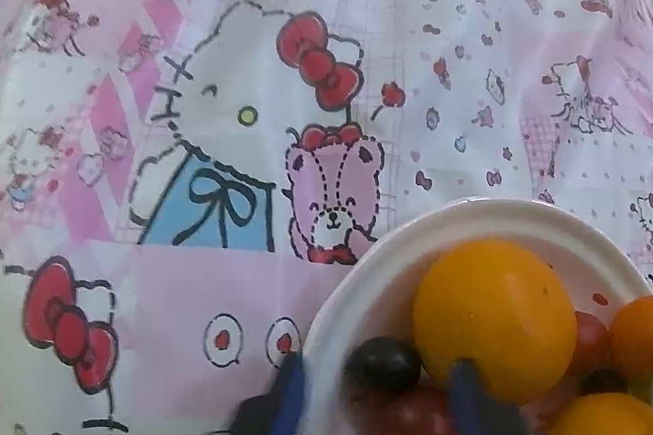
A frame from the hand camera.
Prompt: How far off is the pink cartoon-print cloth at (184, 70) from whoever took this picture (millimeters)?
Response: 156 millimeters

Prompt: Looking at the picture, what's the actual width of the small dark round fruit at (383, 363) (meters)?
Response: 0.027 meters

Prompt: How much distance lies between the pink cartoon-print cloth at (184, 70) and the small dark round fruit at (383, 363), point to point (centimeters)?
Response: 15.3 centimeters

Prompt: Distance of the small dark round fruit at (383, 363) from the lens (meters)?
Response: 0.140 meters

